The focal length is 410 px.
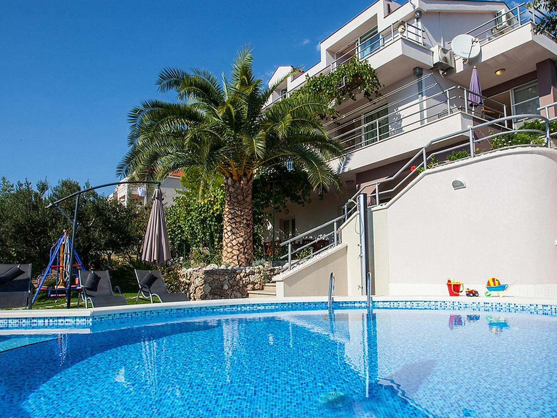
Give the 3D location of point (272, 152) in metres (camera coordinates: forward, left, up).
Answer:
(14.28, 0.20, 1.94)

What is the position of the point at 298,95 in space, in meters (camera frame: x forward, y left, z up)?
(14.24, -0.69, 3.88)

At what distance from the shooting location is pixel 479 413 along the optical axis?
3727 millimetres

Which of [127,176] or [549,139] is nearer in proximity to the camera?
[549,139]

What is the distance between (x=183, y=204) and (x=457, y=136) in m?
11.8

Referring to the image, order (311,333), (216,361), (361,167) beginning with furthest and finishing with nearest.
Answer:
(361,167) → (311,333) → (216,361)

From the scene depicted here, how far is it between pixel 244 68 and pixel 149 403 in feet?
38.1

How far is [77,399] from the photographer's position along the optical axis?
4206 mm

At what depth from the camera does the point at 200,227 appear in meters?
18.2

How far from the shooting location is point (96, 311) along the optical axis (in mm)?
8678

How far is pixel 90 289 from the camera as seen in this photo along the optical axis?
10.8 meters

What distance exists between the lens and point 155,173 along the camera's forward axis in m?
14.0

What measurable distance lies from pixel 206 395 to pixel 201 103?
1117 cm

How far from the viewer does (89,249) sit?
797 inches

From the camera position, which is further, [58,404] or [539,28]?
[539,28]

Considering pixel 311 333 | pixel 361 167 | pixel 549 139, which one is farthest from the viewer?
pixel 361 167

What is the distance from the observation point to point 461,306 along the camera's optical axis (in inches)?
393

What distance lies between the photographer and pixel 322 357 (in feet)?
19.2

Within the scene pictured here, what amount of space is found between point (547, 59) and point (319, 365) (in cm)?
1528

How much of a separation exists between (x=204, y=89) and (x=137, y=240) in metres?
11.6

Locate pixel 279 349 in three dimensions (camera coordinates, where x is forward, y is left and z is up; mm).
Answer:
(6411, -20, -2206)

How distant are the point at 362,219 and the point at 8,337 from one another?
8.94 meters
